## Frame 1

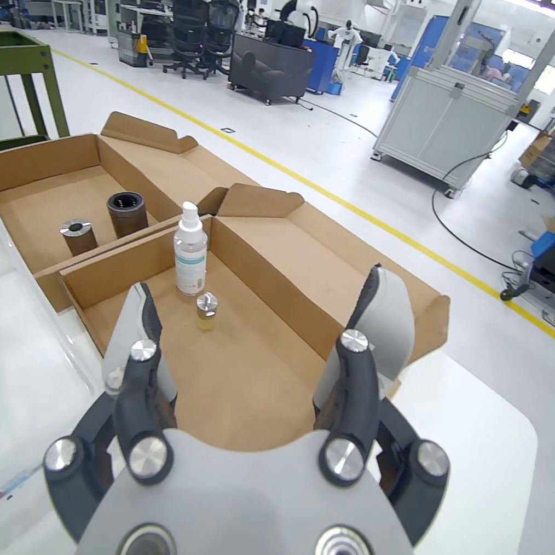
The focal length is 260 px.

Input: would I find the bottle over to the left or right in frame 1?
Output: Left.
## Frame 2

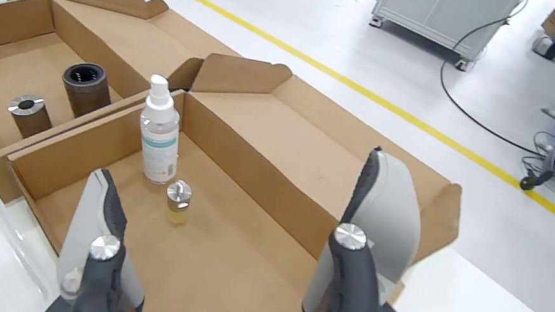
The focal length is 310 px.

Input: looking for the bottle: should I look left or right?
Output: Left.
